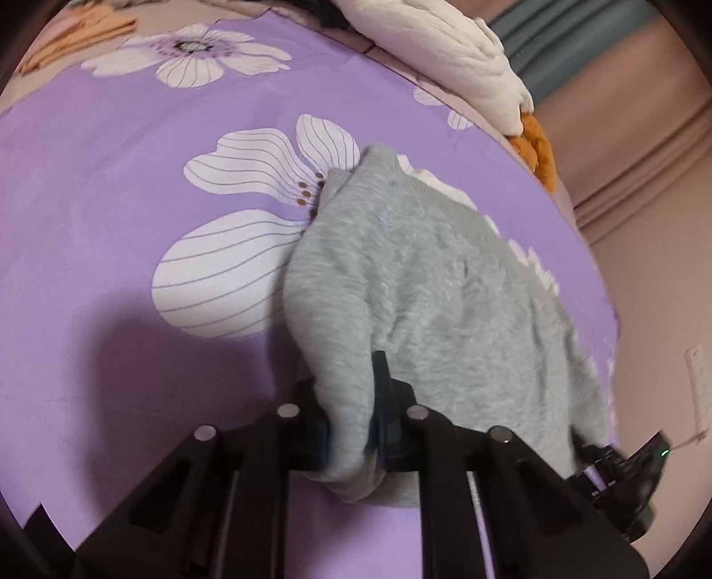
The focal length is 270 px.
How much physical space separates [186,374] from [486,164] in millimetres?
511

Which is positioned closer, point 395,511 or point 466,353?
point 395,511

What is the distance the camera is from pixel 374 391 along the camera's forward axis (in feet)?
0.30

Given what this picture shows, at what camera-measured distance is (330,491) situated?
90mm

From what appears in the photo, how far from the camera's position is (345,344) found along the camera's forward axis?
95 mm

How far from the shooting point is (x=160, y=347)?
0.271 feet

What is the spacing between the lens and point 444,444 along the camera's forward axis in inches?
2.49

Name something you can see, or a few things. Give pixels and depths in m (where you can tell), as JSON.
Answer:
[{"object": "white garment", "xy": [435, 58]}, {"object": "grey fleecy garment", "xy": [445, 284], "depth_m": 0.165}, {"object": "purple flowered bedsheet", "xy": [111, 223]}]

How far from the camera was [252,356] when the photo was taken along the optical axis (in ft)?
0.34

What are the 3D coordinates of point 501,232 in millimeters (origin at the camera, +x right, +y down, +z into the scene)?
(205, -82, 344)

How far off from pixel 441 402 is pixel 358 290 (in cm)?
7.2

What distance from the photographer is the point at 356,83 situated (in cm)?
31.5

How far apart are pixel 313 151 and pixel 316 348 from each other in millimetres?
156

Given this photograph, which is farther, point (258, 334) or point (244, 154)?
point (244, 154)

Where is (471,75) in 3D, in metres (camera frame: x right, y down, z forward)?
(0.207, -0.389, 0.347)

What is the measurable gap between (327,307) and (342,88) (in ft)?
1.05

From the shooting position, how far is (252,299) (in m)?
0.11

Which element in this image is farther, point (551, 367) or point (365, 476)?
point (551, 367)
